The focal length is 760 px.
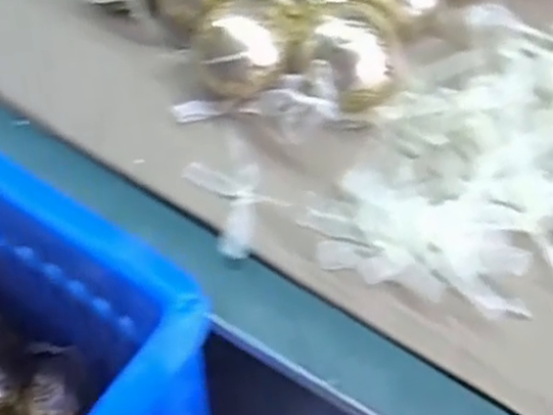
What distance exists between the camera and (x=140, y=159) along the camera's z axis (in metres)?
0.43

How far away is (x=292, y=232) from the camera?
0.39 metres

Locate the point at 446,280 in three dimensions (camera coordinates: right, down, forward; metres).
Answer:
(0.081, 0.035, 0.366)

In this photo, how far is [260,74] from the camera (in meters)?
0.41

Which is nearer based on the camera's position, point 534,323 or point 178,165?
point 534,323

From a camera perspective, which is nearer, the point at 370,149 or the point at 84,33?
the point at 370,149

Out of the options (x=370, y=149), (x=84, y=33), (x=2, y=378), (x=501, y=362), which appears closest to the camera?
(x=501, y=362)

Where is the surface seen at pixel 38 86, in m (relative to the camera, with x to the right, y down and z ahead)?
(-0.145, -0.074, 0.459)

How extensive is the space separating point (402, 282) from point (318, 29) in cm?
14.3

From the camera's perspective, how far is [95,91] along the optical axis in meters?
0.45

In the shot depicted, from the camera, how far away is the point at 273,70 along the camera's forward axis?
410 millimetres

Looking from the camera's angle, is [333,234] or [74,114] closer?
[333,234]

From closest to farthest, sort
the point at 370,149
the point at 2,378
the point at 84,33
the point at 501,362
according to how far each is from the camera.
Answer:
the point at 501,362 < the point at 370,149 < the point at 84,33 < the point at 2,378

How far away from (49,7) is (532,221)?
309mm

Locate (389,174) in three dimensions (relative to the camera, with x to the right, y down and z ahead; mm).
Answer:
(61, -18, 408)

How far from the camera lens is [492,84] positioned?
0.42 meters

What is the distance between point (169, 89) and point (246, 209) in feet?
0.31

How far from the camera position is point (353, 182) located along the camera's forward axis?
0.40 metres

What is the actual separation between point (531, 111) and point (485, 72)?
0.03 metres

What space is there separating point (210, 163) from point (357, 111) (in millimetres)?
87

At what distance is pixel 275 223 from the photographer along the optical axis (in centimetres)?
39.7

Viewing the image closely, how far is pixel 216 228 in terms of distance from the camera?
1.322 feet

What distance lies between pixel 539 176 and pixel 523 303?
0.227ft
